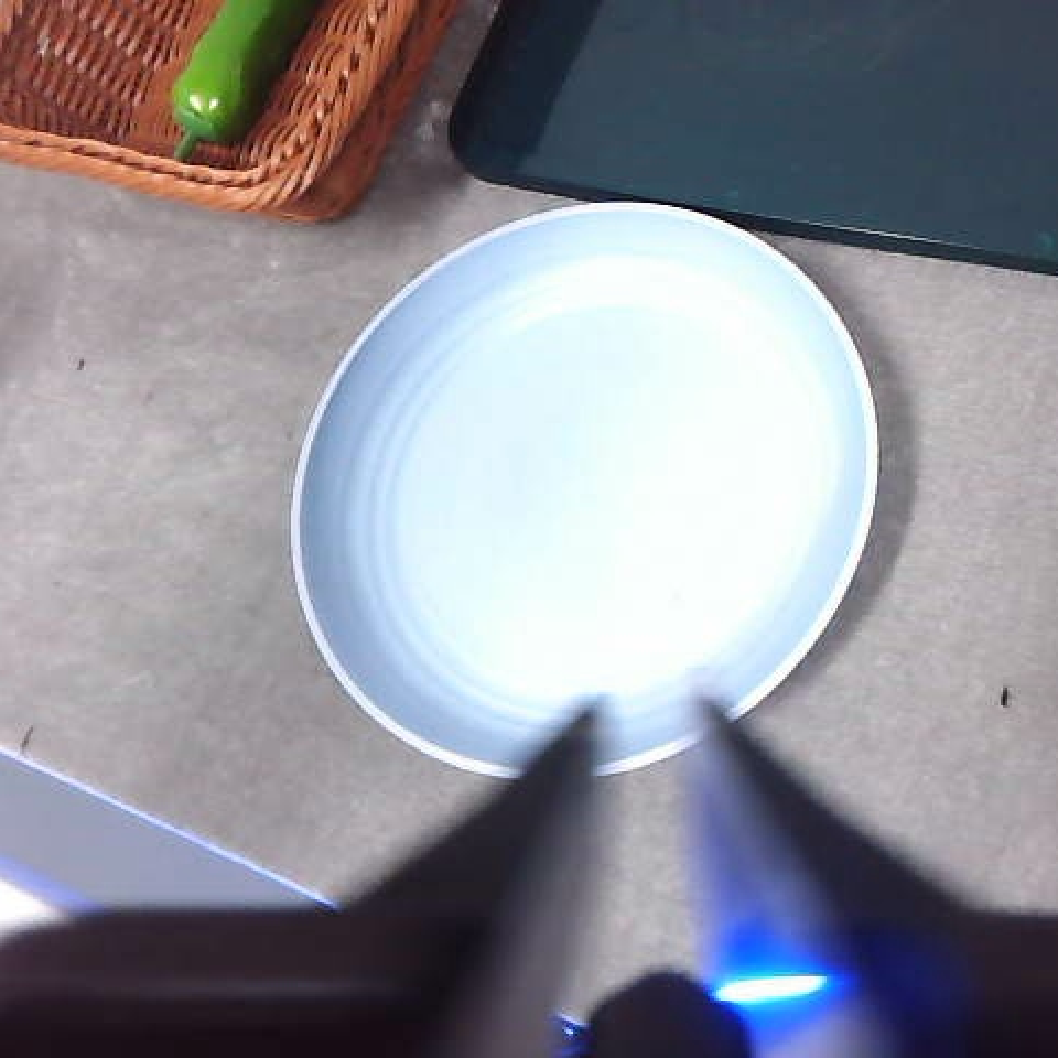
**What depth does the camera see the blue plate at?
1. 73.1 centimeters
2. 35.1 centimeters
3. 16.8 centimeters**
2

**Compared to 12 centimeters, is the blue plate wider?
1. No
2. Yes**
2

